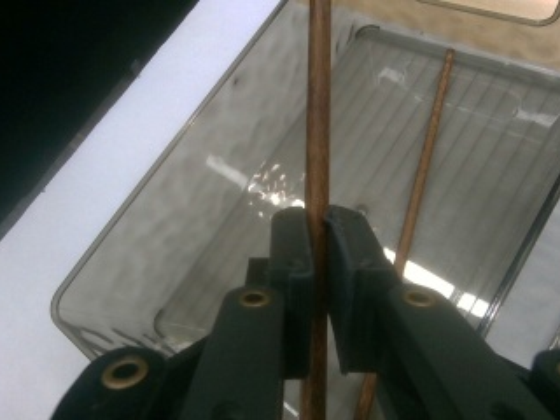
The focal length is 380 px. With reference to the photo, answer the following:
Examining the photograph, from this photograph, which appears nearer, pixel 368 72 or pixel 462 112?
pixel 462 112

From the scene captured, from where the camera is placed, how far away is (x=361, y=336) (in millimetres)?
72

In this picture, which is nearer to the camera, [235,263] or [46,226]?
[235,263]

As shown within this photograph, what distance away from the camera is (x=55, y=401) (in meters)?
0.236

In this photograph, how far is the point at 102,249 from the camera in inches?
7.08

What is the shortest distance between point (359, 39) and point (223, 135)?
135 mm

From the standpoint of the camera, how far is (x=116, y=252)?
188mm

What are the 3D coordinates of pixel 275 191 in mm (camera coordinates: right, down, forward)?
(-3, -12, 246)

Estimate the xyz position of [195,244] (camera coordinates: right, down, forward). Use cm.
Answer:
(-5.2, 2.1, 23.6)

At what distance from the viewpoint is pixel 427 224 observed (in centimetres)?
21.0

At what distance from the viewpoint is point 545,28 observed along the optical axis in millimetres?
207

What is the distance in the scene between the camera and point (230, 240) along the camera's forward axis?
0.242 meters

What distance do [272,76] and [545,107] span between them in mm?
158

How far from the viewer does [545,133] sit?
8.23 inches

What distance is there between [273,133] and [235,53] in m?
0.102

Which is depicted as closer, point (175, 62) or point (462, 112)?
point (462, 112)

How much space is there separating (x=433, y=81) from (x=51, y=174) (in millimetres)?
303

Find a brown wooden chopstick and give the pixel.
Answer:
(317, 105)
